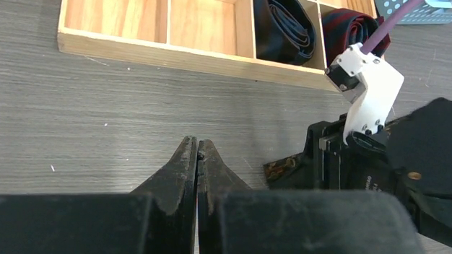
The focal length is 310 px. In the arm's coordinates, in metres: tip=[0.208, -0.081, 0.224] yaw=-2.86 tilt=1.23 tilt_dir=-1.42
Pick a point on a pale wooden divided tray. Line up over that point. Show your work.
Pale wooden divided tray: at (155, 13)
Going straight down, the gripper lands at: (131, 183)
Error right in the picture ≈ 0.012 m
Error up in the picture ≈ 0.211 m
Picture right, in the arm's axes = (cos(yaw), sin(yaw)) = (cos(-2.86), sin(-2.86)) = (-0.961, -0.278)
Picture up, in the arm's axes = (-sin(yaw), cos(yaw)) = (0.278, -0.961)
Move = error right × picture right + error up × picture up = 0.012 × (-0.961, -0.278) + 0.211 × (0.278, -0.961) = (0.047, -0.206) m
Goal = tip + move = (0.208, -0.081) + (0.047, -0.206) = (0.255, -0.287) m
Distance to move = √(0.047² + (-0.206)²) = 0.211 m
Lined up before the move (within 0.02 m)? 0.211 ≥ 0.02, so no
